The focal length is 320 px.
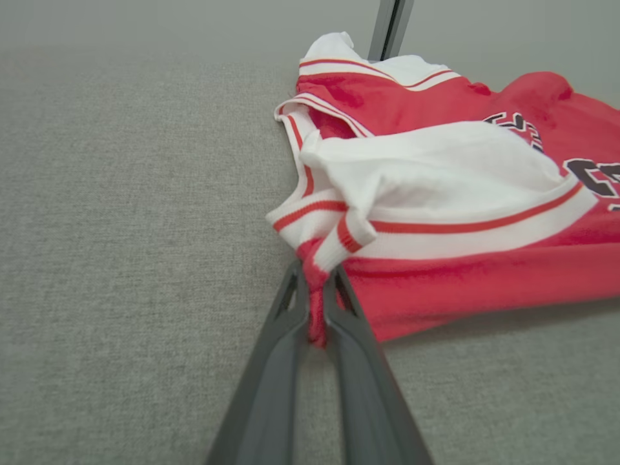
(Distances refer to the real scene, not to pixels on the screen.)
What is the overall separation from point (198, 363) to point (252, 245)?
2.23 inches

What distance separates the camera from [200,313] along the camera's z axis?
0.127 metres

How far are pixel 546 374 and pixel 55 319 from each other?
0.202m

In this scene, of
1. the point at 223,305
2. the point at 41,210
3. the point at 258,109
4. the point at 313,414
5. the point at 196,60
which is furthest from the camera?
the point at 196,60

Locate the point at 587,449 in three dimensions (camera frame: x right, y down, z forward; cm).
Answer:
(10.8, 8.4, 10.9)

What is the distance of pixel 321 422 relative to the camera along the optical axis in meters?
0.108

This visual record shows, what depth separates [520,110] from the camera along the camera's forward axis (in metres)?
0.243

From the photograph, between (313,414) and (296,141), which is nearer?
(313,414)

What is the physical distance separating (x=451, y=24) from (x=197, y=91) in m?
0.646

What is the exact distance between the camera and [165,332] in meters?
0.121

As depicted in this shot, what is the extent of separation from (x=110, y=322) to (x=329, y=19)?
2.283ft

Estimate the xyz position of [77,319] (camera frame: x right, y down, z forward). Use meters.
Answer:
(-0.090, 0.034, 0.121)

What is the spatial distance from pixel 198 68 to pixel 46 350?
26.2 cm

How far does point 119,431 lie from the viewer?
0.330ft

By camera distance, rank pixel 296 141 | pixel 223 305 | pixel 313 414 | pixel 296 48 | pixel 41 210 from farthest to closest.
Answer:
pixel 296 48
pixel 296 141
pixel 41 210
pixel 223 305
pixel 313 414

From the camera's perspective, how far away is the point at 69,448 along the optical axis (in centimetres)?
9.6

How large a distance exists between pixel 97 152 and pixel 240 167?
8.3 cm

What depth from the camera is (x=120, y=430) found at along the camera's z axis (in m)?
0.101

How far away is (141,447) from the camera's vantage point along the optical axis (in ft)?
0.324

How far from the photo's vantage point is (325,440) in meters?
0.105

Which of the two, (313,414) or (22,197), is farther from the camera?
(22,197)

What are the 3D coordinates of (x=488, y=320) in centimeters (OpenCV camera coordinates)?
(8.2, 4.0, 13.9)

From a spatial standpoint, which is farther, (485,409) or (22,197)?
(22,197)
